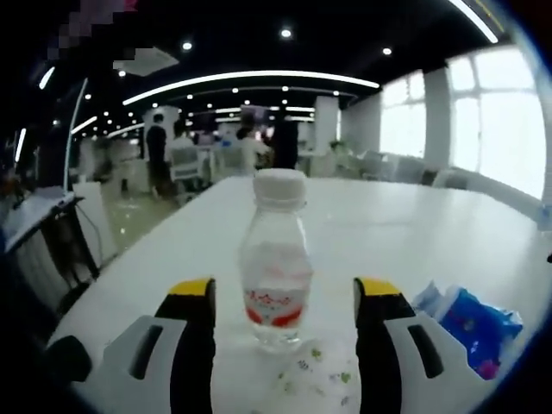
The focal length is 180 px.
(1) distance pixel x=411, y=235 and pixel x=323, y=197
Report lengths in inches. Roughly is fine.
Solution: 15 in
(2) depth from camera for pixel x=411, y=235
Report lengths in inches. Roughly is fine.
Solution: 15 in
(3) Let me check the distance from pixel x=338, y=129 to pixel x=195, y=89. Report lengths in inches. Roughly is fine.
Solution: 184 in
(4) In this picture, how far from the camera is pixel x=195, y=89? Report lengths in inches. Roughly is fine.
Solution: 161 in
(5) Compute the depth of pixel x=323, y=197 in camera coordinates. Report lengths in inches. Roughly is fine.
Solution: 27 in
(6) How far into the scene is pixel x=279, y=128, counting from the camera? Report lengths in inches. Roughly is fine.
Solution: 98 in
